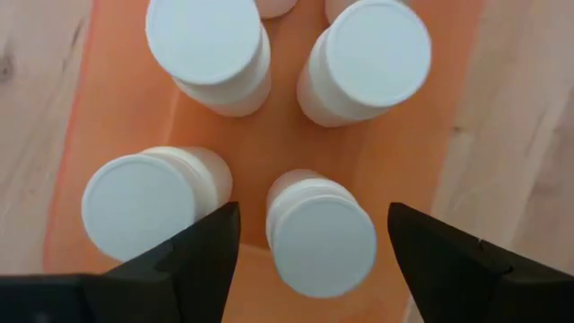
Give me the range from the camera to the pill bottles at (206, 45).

roughly 91 millimetres

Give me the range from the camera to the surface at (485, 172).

roughly 176 millimetres

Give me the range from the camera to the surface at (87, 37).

roughly 154 millimetres

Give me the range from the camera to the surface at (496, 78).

roughly 173 millimetres

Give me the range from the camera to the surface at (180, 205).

roughly 91 millimetres

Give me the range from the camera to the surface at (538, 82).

roughly 175 millimetres

